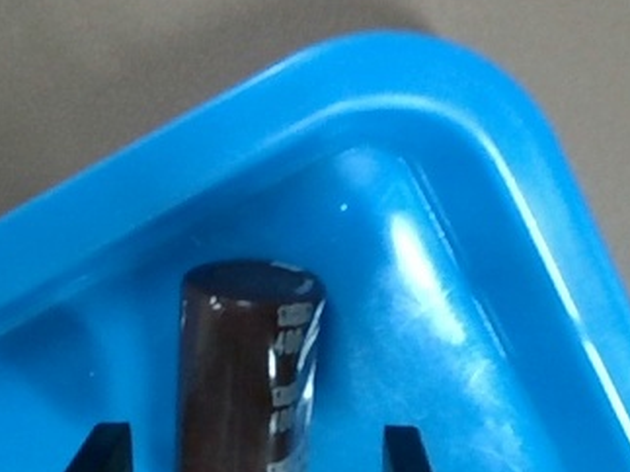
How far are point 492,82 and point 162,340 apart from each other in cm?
9.0

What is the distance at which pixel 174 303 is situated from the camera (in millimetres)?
166

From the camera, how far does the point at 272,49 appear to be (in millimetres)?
158

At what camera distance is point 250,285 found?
0.487 feet

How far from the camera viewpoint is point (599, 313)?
14.7 centimetres

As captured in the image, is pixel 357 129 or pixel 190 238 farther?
pixel 190 238

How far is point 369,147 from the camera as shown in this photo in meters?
0.158

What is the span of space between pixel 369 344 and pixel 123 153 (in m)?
0.076

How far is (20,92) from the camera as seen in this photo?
15.5 cm

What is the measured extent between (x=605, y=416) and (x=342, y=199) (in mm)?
70

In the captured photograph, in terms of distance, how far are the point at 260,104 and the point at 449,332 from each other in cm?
7.7

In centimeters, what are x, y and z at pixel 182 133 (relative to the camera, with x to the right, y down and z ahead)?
(-2.2, -1.7, 12.6)

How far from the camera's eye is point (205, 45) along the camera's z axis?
0.157m

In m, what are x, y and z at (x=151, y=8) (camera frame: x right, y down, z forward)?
(-0.034, -0.047, 0.154)

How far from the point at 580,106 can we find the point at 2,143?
0.413 ft

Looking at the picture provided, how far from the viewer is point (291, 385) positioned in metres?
0.147

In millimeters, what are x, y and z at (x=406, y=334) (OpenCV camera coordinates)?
(21, 22, 174)

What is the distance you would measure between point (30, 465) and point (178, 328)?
0.054 metres

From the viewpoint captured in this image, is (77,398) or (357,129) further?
(77,398)

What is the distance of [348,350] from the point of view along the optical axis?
0.570 ft

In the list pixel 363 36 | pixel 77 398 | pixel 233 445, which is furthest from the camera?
pixel 77 398

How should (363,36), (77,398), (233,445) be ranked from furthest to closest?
(77,398), (233,445), (363,36)

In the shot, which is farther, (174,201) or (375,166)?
(375,166)
